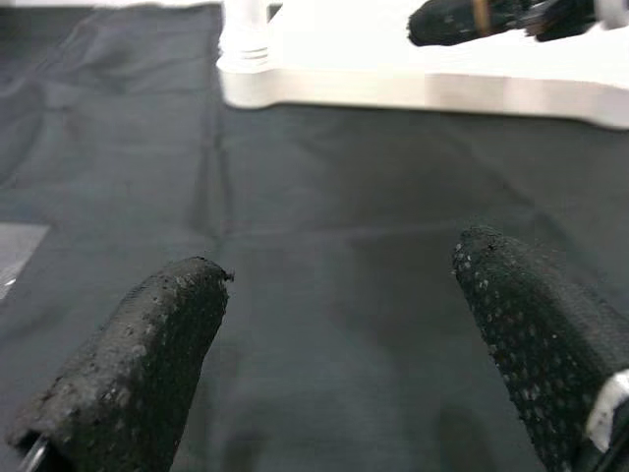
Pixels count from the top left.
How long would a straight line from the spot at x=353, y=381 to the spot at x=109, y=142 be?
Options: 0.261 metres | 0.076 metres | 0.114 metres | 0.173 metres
0.261 metres
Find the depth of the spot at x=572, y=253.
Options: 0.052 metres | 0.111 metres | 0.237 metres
0.237 metres
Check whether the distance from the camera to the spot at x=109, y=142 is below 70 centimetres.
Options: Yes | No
Yes
